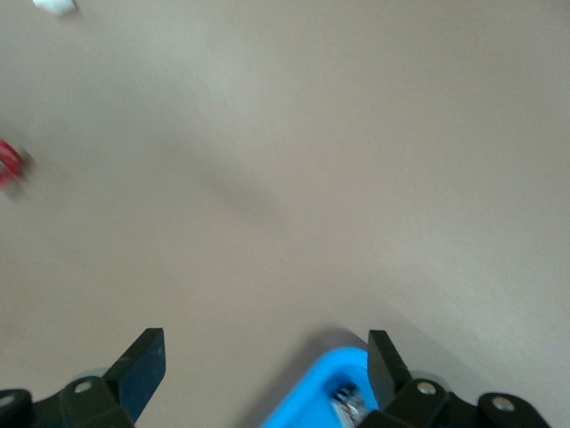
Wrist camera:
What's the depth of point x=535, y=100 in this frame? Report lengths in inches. about 12.3 inches
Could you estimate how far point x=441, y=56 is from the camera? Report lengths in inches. about 12.5 inches
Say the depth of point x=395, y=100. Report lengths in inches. about 12.7 inches
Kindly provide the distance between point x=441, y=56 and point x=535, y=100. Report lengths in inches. about 3.7 inches
